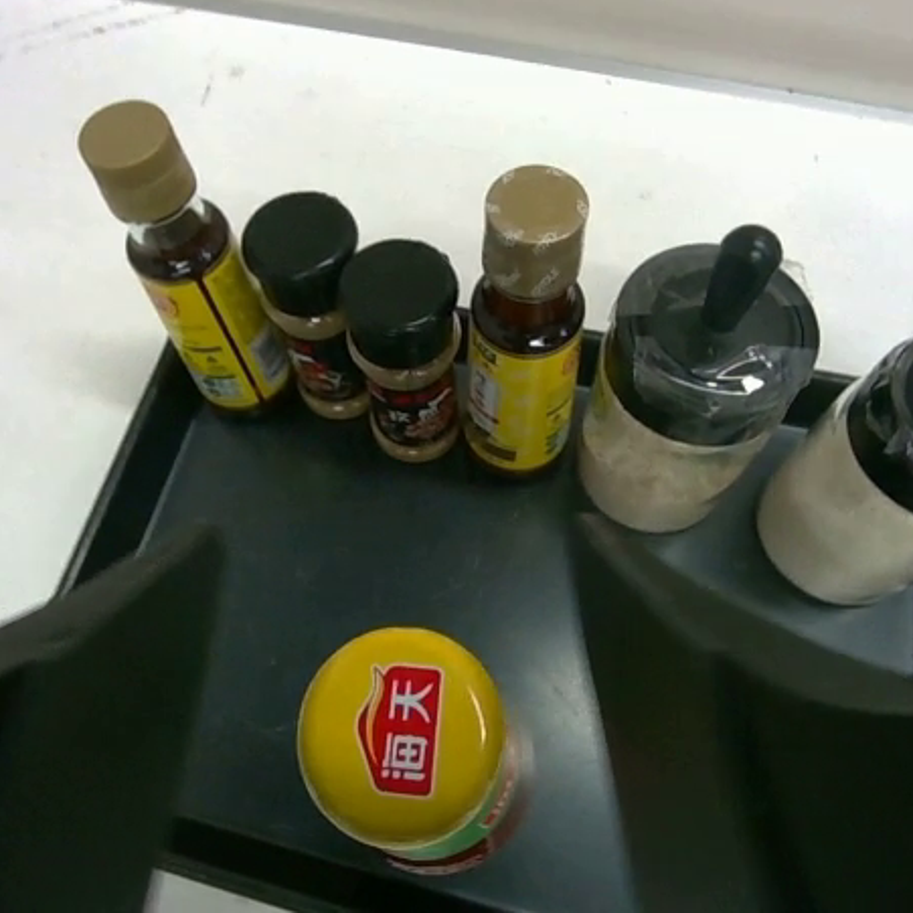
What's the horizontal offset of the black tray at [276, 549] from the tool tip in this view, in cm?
5.5 centimeters left

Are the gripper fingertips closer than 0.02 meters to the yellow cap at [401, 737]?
No

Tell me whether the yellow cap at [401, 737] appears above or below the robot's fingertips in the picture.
Below

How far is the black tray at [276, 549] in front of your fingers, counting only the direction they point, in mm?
98 millimeters

